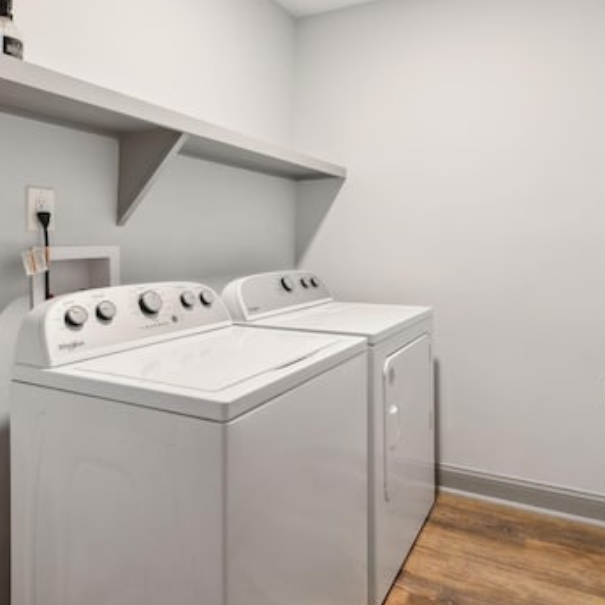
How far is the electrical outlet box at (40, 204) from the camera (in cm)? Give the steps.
Edge pixels: (38, 186), (38, 230)
Actual span ≈ 12.1 cm
Apparent span = 230 − 186 = 44 px
Focal length ≈ 480 px
Distance from the camera = focal length × actual span ÷ apparent span = 480 × 12.1 ÷ 44 = 132.0 cm
